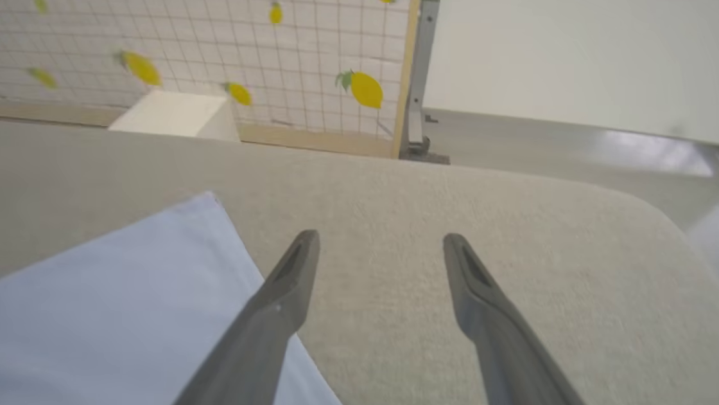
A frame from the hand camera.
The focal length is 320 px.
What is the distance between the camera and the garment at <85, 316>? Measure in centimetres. around 21.2 cm
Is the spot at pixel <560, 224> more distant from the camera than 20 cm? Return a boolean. true
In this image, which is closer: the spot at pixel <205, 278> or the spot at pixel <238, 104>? the spot at pixel <205, 278>
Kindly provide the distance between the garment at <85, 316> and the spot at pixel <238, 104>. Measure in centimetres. around 75.3 cm
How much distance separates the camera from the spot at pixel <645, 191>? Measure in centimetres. around 86.4 cm
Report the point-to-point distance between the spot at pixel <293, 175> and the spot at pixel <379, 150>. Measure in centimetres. around 60.2 cm
